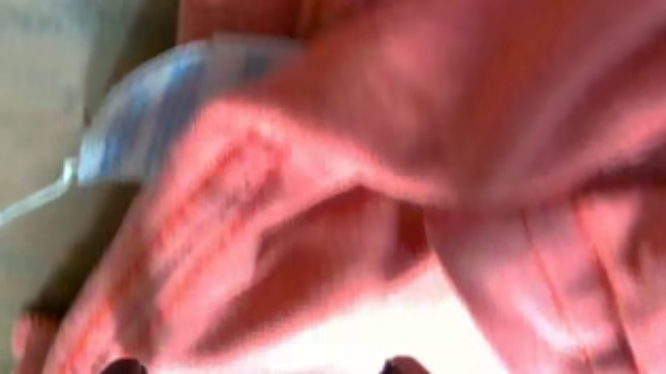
Q: please estimate depth for the spot at (206, 311)
Answer in a sentence.
A: The spot at (206, 311) is at a depth of 10.5 centimetres.
Q: With the spot at (377, 83) as zero, what's the depth of the spot at (227, 330)? Answer in a sentence.
A: The camera's distance to the spot at (227, 330) is greater than its distance to the spot at (377, 83) by 2.8 centimetres.
Q: Depth of the spot at (487, 322) from the viewer? Answer in a sentence.
A: The spot at (487, 322) sits 10.0 centimetres from the camera.
